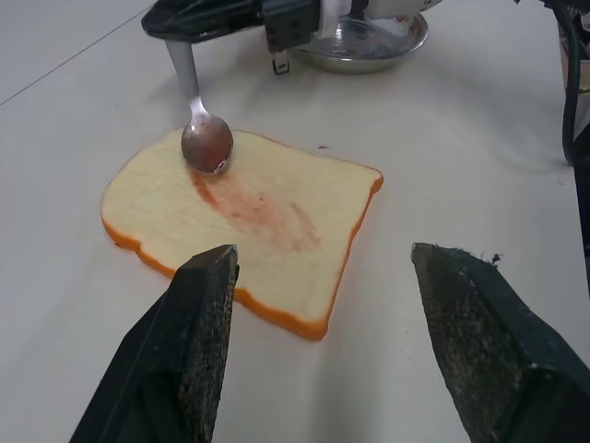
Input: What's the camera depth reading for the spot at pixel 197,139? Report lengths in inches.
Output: 7.7 in
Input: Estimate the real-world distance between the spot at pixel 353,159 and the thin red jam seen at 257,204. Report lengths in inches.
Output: 3.0 in
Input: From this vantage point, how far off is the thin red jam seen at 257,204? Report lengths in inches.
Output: 7.8 in
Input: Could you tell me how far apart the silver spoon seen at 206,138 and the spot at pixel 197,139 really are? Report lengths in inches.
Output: 0.2 in
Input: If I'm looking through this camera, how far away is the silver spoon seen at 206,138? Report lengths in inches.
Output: 7.7 in
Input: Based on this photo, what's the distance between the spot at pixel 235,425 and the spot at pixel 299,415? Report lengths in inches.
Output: 1.0 in
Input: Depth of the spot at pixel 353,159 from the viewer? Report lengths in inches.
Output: 9.3 in
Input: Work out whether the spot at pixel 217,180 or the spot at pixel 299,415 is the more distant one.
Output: the spot at pixel 217,180
